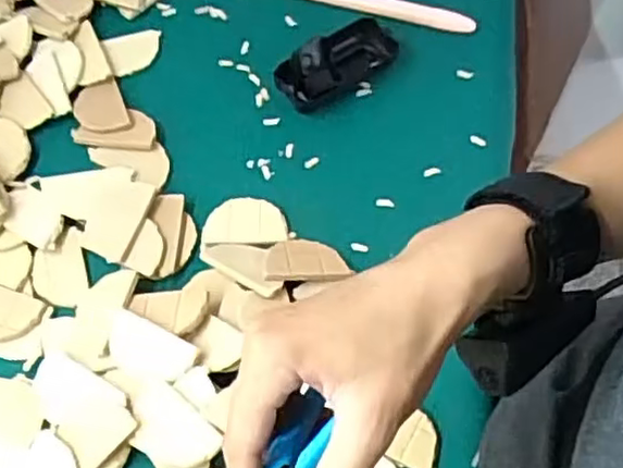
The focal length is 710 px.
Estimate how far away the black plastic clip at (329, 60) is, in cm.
63.1
